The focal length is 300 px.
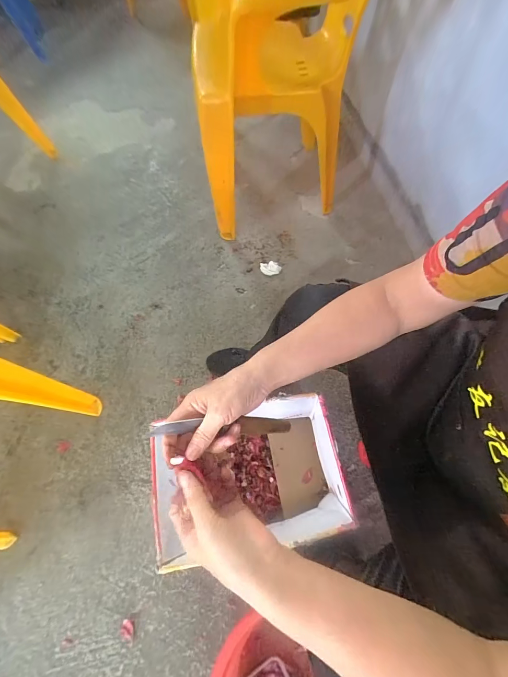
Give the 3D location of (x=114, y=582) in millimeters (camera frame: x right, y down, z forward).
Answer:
(-320, 557, 694)

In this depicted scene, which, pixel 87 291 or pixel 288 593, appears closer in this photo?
pixel 288 593

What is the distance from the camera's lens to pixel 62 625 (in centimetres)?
66.2

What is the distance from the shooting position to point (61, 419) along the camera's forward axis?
33.59 inches

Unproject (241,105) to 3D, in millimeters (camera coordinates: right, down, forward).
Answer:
(-31, -564, 736)

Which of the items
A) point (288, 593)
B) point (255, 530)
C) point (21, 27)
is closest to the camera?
point (288, 593)

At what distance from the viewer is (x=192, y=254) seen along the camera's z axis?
105.5cm

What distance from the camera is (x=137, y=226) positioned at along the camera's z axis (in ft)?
3.725

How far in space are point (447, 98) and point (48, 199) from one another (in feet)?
4.411

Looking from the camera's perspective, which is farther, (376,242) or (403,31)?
(376,242)

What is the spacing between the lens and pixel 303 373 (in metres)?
0.378

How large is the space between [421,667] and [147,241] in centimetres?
119.7

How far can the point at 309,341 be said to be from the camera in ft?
1.211

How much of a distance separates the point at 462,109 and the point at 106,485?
125.9 cm

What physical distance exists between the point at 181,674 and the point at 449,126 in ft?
4.485

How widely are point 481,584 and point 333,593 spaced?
19.6 cm

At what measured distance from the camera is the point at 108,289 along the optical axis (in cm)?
103.0

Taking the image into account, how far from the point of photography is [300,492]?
71.7cm

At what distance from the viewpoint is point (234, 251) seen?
41.49 inches

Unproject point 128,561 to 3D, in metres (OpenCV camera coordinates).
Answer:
(-0.293, 0.522, 0.711)

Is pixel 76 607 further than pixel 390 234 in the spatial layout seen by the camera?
No

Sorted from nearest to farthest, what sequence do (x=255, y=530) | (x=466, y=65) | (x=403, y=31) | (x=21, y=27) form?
(x=255, y=530) < (x=466, y=65) < (x=403, y=31) < (x=21, y=27)

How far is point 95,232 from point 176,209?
31.2cm
